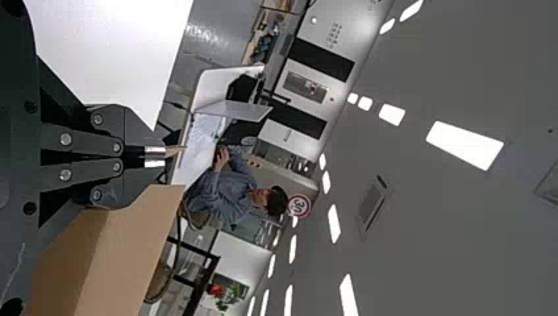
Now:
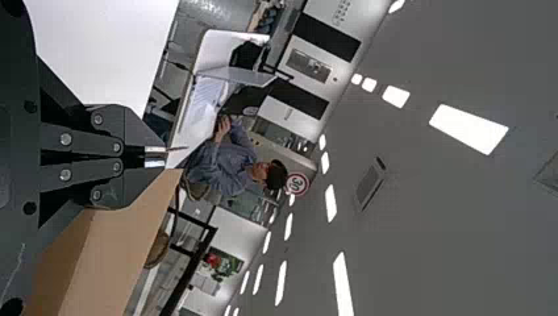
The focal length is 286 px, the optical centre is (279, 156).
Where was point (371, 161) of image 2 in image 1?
[372, 179]
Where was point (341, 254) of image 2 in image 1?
[347, 277]
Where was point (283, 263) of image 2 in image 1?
[289, 287]
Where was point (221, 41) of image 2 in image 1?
[217, 78]
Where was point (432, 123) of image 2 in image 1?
[429, 140]
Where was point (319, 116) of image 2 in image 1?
[317, 136]
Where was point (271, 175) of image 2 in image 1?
[272, 202]
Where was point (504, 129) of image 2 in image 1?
[500, 145]
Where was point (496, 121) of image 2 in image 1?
[492, 137]
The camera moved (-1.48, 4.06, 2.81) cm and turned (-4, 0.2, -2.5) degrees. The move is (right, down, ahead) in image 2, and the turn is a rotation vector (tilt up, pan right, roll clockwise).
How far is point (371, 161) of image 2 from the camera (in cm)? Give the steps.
Same point in image 1: (372, 179)
Lens distortion: small
With the camera's turn undone = (372, 179) rotated by (4, -0.2, 2.5) degrees = (370, 163)
Parallax in y = 163 - 161 = 2 px, too small to triangulate
Estimated depth ≈ 487.0 cm
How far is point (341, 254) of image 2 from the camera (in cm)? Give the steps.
Same point in image 1: (347, 277)
Lens distortion: small
With the camera's turn undone = (347, 277) rotated by (4, -0.2, 2.5) degrees = (339, 257)
Parallax in y = 257 - 254 = 3 px, too small to triangulate
Estimated depth ≈ 435.3 cm
